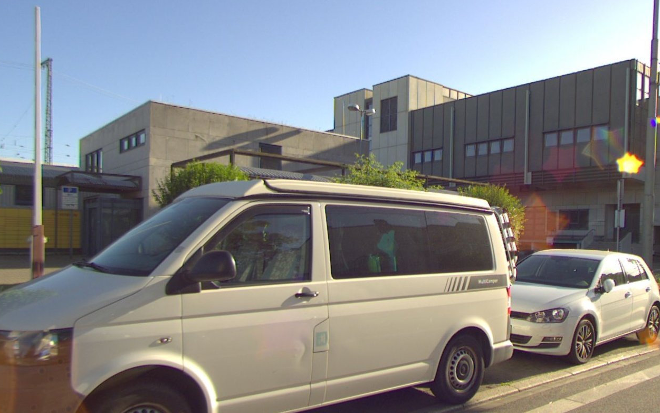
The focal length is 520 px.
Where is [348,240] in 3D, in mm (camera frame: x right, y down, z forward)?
(154, 264, 4264)

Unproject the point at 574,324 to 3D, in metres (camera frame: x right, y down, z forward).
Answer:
(3.12, 1.44, 6.42)

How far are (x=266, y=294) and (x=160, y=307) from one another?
73 cm

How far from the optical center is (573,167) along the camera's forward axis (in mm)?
38051

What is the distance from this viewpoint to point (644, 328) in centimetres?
817

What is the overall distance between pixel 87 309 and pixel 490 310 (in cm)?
366

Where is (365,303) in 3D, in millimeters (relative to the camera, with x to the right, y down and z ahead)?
(292, 769, 4237)

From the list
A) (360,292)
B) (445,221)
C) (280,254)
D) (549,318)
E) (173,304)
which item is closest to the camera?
(173,304)

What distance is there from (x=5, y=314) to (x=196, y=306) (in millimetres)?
1069

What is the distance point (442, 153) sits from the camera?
4832 centimetres

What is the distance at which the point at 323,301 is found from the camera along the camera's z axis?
401 cm

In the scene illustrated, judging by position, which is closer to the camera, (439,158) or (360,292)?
(360,292)

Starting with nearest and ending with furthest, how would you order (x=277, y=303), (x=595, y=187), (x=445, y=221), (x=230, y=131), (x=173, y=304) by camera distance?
(x=173, y=304) < (x=277, y=303) < (x=445, y=221) < (x=230, y=131) < (x=595, y=187)

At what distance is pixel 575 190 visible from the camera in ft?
137

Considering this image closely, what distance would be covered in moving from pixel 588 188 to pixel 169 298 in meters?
43.3

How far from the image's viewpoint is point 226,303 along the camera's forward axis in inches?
141

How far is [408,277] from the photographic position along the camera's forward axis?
454cm

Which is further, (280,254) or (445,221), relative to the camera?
(445,221)

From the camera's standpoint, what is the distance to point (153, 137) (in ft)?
76.6

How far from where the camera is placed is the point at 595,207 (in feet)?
132

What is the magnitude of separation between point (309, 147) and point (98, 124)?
42.4ft

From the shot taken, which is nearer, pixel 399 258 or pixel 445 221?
pixel 399 258

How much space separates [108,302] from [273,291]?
3.59 feet
